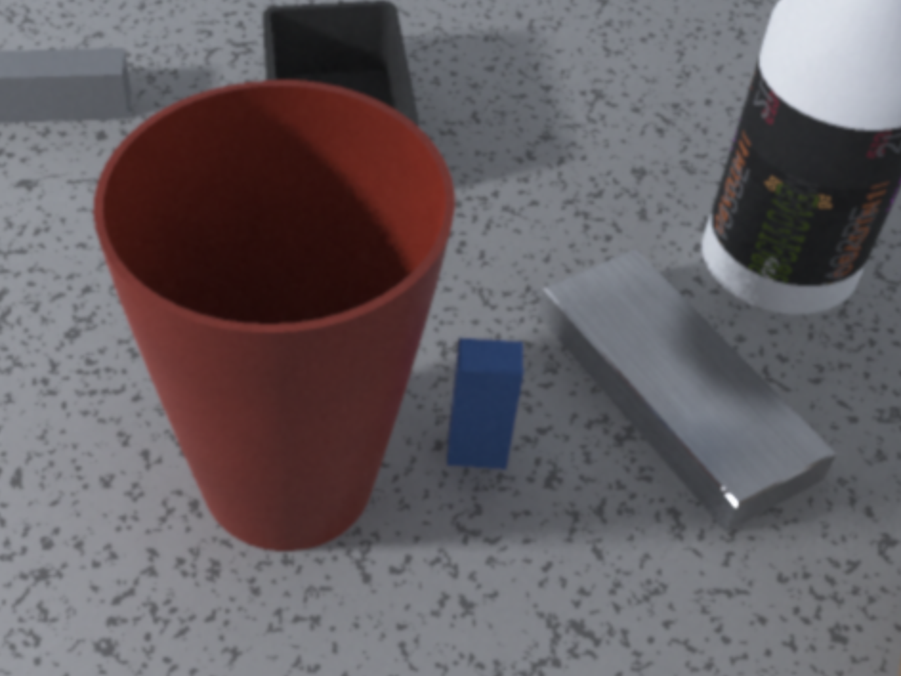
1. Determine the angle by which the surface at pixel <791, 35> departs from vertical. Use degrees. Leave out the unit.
29
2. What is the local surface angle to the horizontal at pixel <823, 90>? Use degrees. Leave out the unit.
90
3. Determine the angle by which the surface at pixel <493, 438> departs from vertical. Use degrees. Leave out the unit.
0
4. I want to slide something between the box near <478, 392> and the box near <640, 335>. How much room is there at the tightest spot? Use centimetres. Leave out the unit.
4.0
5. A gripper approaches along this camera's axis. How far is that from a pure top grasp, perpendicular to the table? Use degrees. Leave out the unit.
40
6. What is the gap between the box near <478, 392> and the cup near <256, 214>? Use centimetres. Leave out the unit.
1.6
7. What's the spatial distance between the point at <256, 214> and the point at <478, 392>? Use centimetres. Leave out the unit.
8.7
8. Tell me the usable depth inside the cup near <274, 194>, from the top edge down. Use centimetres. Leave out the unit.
11.9
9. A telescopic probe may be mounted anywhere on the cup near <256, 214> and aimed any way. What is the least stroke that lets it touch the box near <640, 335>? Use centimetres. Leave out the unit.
8.0
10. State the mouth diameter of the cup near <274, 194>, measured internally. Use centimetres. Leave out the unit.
8.7
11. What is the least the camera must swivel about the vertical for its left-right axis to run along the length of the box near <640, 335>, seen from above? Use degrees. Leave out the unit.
58
